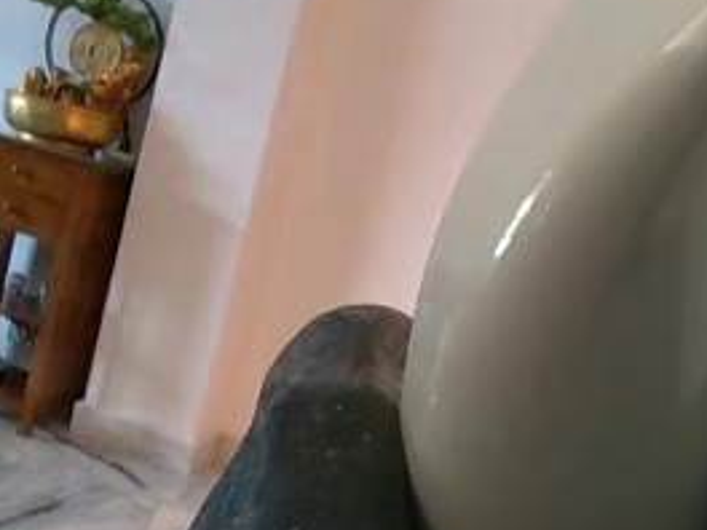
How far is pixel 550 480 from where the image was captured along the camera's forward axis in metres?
0.062

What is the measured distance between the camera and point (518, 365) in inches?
2.40

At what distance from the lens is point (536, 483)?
0.062 meters

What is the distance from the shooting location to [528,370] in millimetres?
61

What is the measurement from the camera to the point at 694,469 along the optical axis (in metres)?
0.064

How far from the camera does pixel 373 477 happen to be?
0.213 feet

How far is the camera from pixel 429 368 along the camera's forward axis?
2.55 inches

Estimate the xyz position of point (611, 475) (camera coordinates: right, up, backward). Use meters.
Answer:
(0.015, -0.012, -0.062)

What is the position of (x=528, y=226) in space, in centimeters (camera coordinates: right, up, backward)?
(1.0, 0.2, -6.0)

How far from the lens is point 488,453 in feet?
0.205

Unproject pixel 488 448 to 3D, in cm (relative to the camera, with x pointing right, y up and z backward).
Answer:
(0.8, -1.1, -6.3)

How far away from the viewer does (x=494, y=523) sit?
63 mm
